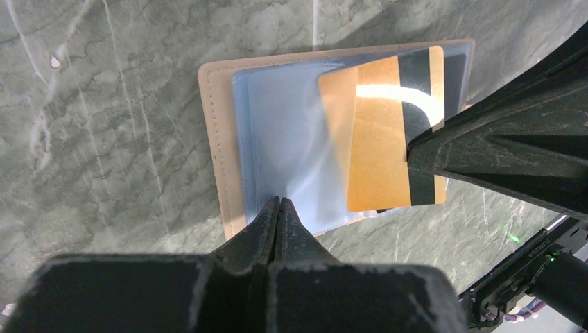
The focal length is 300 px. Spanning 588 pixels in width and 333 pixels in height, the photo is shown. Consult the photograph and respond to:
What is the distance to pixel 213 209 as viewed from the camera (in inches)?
5.79

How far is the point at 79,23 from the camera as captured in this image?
0.322 feet

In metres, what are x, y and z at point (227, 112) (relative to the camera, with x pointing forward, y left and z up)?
(0.131, 0.029, 0.025)

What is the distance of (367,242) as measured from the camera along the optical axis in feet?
0.68

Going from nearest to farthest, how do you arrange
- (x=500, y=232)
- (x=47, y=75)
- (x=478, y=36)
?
(x=47, y=75), (x=478, y=36), (x=500, y=232)

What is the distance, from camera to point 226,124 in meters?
0.13

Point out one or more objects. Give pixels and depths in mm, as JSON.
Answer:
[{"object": "gold credit card", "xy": [378, 139], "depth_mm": 150}]

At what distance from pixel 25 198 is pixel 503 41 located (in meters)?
0.26

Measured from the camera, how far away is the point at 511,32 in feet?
0.61

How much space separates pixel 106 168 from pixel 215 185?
0.148 ft

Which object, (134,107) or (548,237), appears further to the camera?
(548,237)

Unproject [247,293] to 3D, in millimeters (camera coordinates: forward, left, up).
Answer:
(46, 7, -20)

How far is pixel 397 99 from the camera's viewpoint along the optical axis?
0.14 meters

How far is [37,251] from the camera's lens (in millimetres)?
120

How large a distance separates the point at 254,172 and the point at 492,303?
340 mm

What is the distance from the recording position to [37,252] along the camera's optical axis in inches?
4.73

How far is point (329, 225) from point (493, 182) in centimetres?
8.8

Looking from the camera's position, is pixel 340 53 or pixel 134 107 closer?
pixel 134 107
